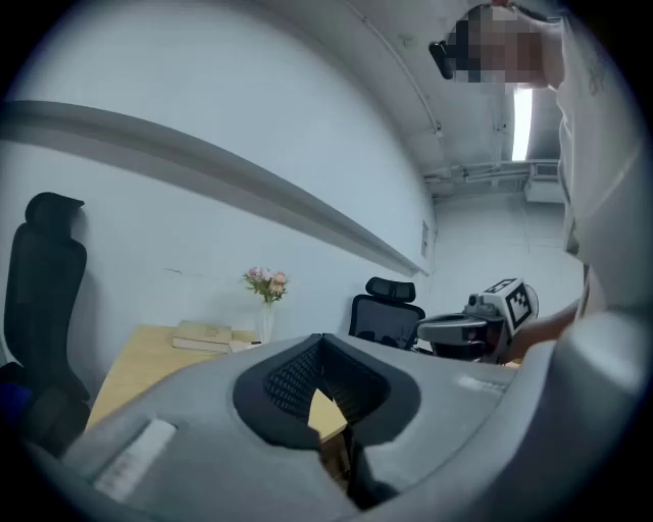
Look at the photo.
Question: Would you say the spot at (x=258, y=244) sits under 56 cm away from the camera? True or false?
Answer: False

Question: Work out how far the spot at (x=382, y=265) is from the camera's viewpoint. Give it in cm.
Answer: It's roughly 157.0 cm from the lens.

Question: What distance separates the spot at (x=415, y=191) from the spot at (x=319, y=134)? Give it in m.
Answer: Close to 1.791 m.

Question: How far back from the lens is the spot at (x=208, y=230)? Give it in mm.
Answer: The spot at (x=208, y=230) sits about 575 mm away.

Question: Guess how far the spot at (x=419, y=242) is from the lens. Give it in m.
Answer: Around 2.035 m.

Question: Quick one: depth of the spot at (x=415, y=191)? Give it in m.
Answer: Looks like 1.925 m.

